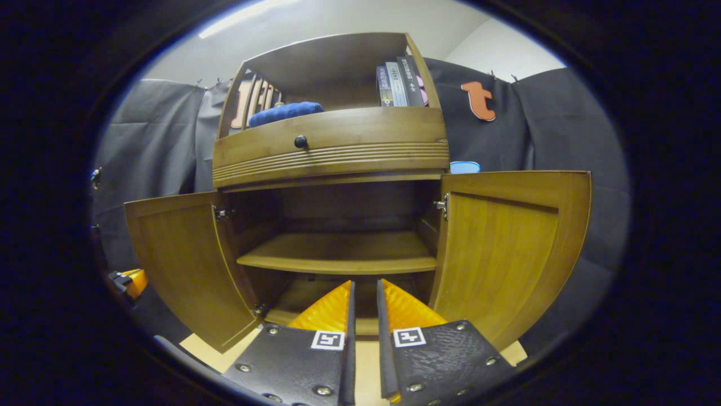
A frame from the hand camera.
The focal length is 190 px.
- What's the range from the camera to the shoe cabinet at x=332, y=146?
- About 300 mm.
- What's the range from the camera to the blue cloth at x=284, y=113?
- About 322 mm.
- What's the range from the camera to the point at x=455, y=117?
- About 639 mm.
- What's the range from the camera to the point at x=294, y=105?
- About 329 mm.
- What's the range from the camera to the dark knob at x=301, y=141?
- About 289 mm.
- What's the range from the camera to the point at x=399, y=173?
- About 304 mm.
